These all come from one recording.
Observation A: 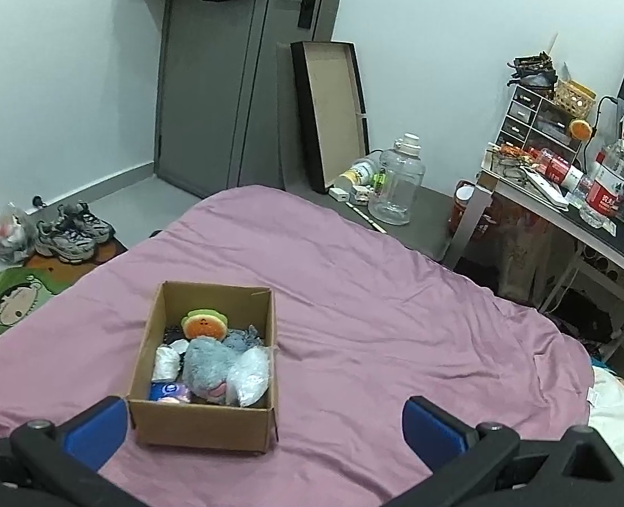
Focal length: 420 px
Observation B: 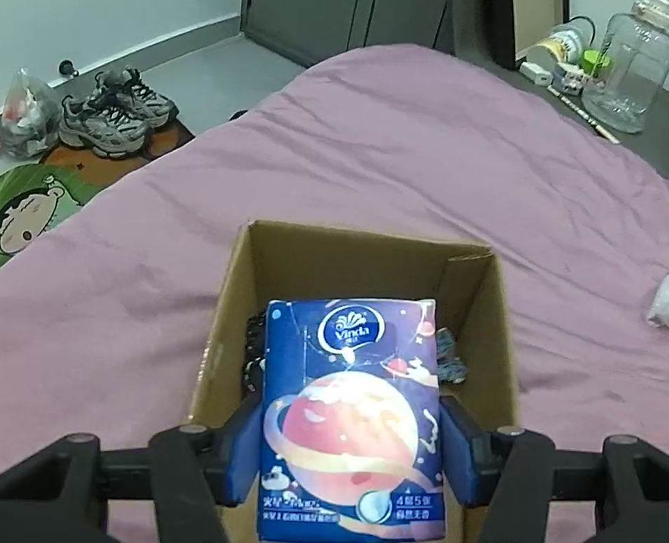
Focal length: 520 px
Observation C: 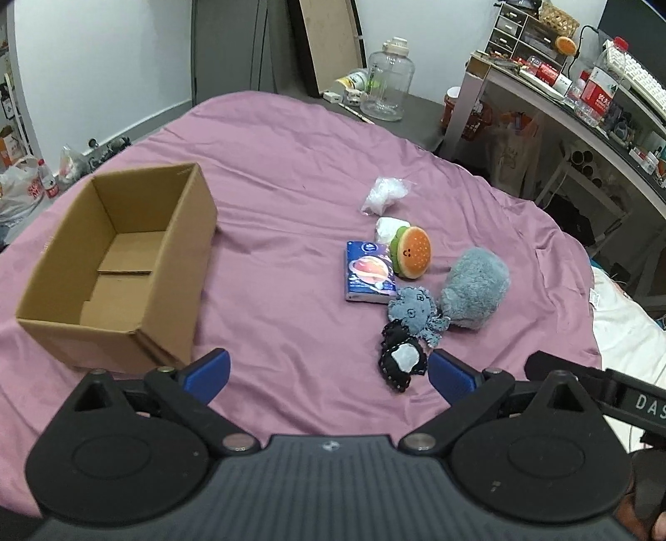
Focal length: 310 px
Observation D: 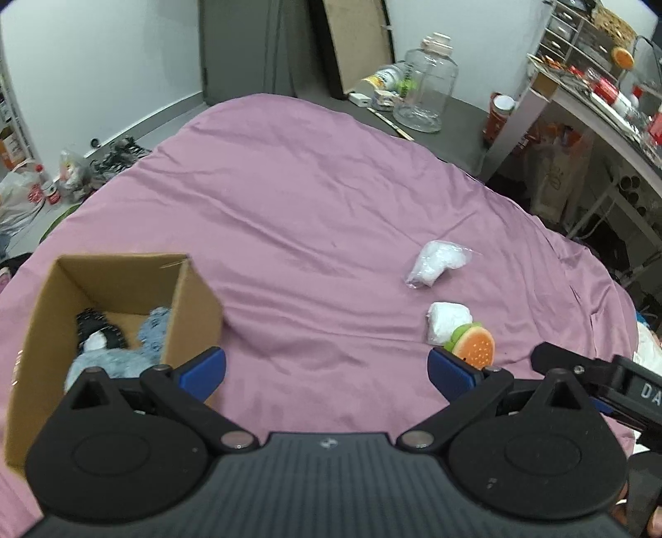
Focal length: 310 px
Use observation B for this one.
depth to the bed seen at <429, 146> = 52.5 centimetres
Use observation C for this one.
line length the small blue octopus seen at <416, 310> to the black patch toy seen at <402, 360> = 5.9 centimetres
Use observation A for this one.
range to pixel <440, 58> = 115.0 centimetres
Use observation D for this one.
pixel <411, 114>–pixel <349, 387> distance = 58.0 centimetres
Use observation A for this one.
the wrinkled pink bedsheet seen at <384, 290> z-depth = 76.7 centimetres
